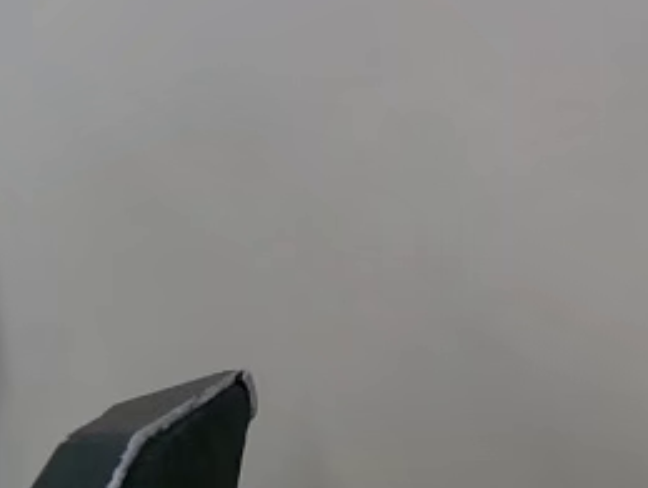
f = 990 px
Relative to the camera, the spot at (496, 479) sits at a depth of 5 inches.
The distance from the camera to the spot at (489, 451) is 5 inches.
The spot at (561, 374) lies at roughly 6 inches from the camera.
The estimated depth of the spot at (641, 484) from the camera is 5 inches.
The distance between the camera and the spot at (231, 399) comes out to 4 inches.
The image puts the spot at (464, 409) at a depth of 6 inches.
